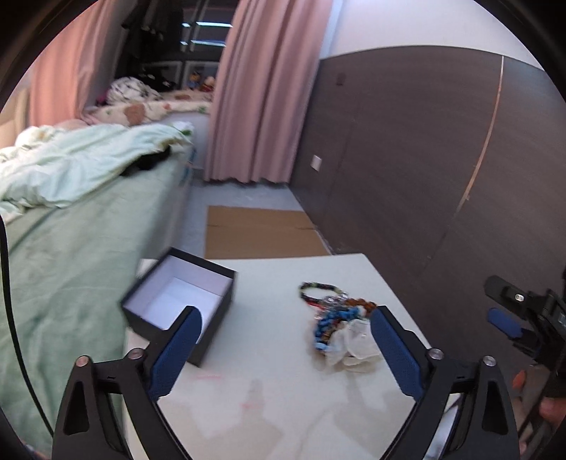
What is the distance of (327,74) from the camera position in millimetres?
1165

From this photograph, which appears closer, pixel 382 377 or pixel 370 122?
pixel 382 377

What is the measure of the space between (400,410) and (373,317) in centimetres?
22.1

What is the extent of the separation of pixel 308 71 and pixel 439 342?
177.7cm

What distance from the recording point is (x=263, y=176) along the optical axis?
1.704m

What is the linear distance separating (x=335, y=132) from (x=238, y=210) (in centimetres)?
78.2

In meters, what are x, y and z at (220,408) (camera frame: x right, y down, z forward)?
(-0.066, 0.169, 0.175)

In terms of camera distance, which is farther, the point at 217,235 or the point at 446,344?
the point at 217,235

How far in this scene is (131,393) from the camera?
0.044m

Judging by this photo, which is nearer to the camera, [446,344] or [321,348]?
[321,348]

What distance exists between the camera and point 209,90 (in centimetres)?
179.4

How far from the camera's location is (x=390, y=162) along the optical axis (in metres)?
0.785

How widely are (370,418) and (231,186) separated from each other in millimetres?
1705

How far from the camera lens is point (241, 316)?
0.923 ft

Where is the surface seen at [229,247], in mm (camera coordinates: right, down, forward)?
(-276, 6, 1074)

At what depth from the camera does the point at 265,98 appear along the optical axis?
1.302 m

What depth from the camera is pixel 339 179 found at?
1.142 metres
